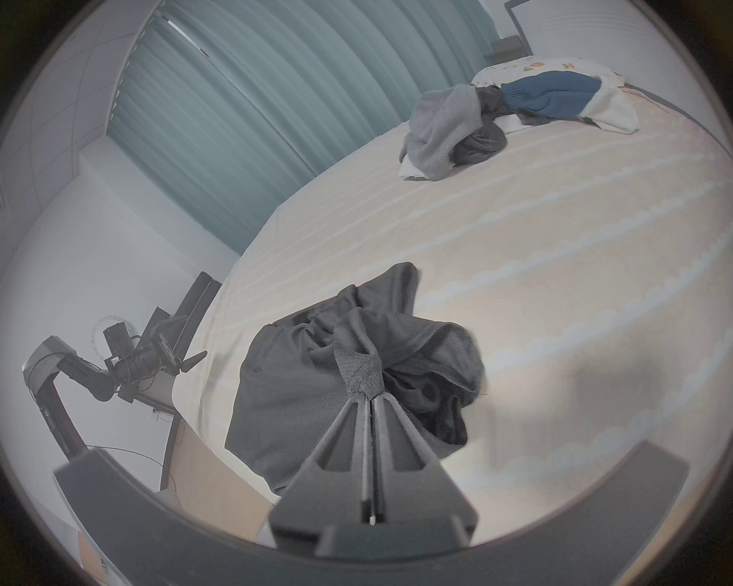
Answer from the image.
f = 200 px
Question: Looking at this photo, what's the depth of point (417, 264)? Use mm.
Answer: ~225 mm

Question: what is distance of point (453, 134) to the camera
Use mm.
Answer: ~245 mm

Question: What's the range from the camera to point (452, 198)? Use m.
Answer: ~0.254 m

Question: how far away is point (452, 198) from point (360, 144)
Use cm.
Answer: ~136.3 cm

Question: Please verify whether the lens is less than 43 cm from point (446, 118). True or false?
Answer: True

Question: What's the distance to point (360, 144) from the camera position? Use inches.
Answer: ~48.3 in

